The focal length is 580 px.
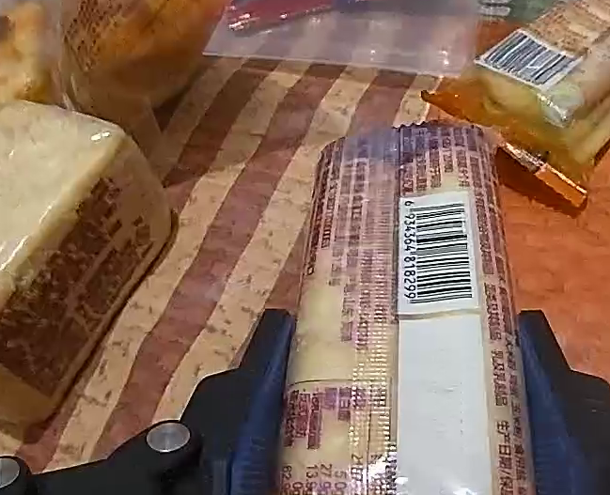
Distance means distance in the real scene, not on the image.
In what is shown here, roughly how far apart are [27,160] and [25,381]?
54mm

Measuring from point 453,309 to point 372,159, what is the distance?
48 mm

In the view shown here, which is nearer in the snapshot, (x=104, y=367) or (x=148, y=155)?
(x=104, y=367)

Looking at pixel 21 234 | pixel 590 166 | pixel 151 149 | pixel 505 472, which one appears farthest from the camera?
pixel 151 149

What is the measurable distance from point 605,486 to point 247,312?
92 millimetres

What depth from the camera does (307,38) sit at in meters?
0.186

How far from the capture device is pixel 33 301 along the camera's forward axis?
123mm

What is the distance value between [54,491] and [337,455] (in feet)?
0.149

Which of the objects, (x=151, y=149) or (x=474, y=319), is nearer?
(x=474, y=319)

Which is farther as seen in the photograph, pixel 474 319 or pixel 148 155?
pixel 148 155

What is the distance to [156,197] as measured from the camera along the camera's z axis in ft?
0.486

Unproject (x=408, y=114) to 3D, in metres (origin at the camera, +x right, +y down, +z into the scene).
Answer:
(0.031, -0.041, 0.173)

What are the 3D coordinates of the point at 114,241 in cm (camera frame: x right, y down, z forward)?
(-4.8, -0.1, 14.0)

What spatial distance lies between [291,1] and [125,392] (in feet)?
0.412

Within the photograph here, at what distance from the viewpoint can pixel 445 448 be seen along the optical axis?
3.39 inches

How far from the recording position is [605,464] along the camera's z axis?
70 mm

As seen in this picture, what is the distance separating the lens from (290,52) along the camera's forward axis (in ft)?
0.634

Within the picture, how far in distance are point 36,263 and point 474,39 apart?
141mm

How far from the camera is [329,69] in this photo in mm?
190

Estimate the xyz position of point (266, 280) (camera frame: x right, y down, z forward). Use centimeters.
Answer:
(-1.0, 0.8, 14.5)

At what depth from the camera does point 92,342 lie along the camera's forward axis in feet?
0.466

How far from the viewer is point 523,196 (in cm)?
14.9

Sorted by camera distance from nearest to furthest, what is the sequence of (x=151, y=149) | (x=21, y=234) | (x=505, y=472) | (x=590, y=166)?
1. (x=505, y=472)
2. (x=21, y=234)
3. (x=590, y=166)
4. (x=151, y=149)
